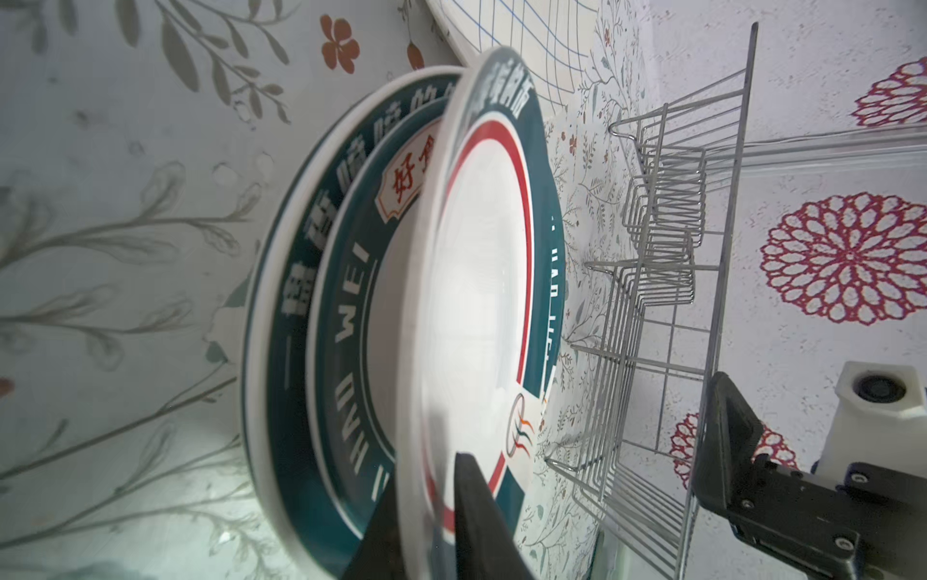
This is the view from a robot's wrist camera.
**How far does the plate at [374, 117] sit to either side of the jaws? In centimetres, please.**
left 1.8

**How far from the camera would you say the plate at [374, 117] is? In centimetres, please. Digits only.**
8.6

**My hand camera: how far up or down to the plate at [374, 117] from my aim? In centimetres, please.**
up 8.7

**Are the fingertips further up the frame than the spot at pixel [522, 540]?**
yes

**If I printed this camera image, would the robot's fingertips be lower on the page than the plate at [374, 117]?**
yes

